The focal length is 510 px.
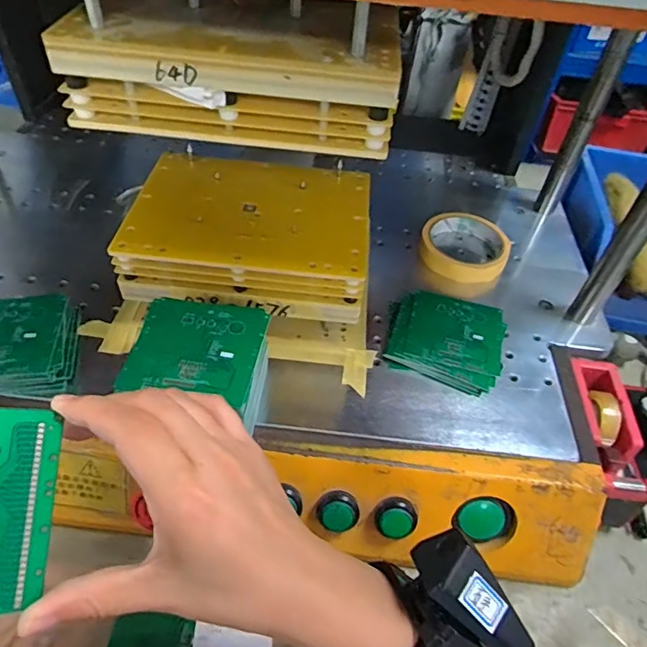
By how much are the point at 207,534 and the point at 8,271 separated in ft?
1.302

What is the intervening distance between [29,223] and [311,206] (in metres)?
0.314

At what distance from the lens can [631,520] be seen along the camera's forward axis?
0.424 meters

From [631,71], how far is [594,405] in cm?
136.8

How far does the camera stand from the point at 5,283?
0.480m

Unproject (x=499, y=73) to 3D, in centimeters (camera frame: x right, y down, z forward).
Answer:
(22.8, -32.5, 66.7)

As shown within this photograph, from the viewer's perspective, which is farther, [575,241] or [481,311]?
[575,241]

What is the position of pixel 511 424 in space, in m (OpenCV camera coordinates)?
(0.149, 0.080, 0.408)

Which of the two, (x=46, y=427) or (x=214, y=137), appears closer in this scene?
(x=46, y=427)

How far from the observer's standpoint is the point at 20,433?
0.226 meters

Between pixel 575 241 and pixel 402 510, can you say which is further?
pixel 575 241

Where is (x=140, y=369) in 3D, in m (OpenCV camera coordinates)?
(-0.119, 0.030, 0.335)

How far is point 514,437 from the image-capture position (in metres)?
0.399

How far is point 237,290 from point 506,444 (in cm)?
24.2

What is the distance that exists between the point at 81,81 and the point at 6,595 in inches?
10.64

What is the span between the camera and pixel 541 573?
1.300 feet

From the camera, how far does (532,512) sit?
381mm

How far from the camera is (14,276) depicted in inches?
19.11

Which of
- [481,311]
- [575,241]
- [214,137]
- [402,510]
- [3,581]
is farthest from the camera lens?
[575,241]

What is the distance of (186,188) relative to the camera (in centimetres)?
44.7

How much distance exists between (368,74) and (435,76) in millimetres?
619

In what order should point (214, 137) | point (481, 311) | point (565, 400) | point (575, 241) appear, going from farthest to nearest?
point (575, 241) > point (481, 311) > point (565, 400) > point (214, 137)

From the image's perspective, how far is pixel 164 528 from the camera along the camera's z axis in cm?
21.4
